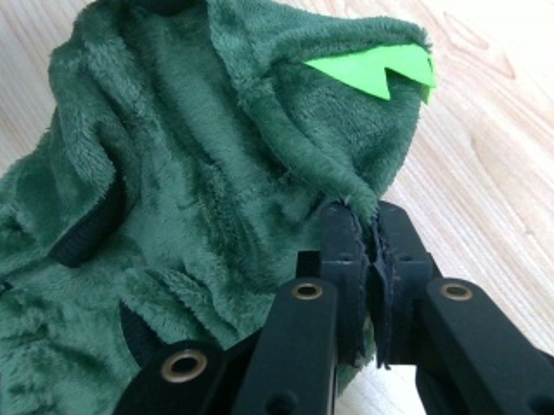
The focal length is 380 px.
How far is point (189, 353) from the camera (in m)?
0.06
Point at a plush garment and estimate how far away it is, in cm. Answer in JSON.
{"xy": [144, 225], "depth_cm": 14.4}
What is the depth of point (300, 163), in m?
0.09
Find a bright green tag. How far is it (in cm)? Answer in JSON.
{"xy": [357, 68], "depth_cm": 9.1}
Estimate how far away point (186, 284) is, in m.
0.13
